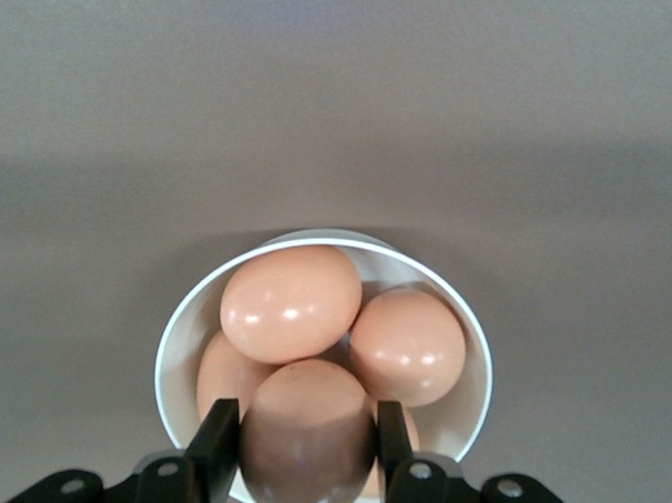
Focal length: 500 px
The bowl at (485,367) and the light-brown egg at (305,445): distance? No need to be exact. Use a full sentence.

The distance from the bowl at (485,367) to the light-brown egg at (305,445) is 0.08 meters.

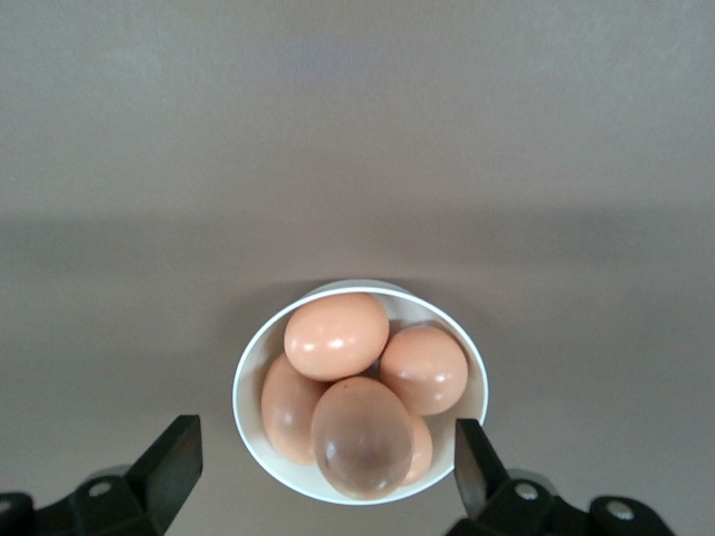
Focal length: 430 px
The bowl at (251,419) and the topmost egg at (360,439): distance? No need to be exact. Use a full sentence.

The distance from the bowl at (251,419) to the topmost egg at (360,439) is 0.07 meters.

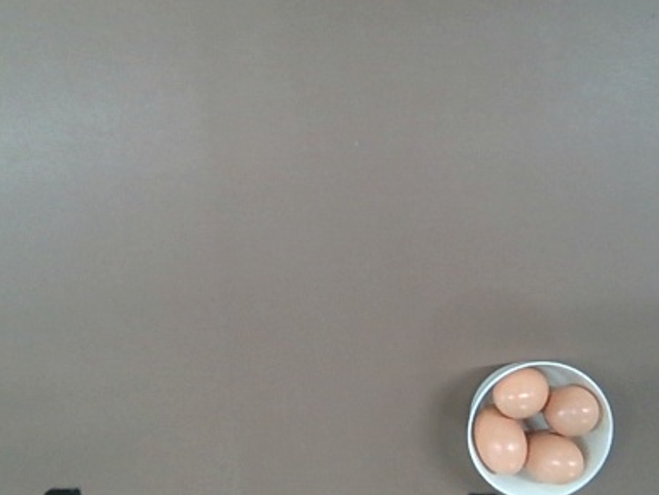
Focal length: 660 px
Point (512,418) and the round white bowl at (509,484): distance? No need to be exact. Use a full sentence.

The distance from point (512,418) to the round white bowl at (509,484) is 0.06 meters.

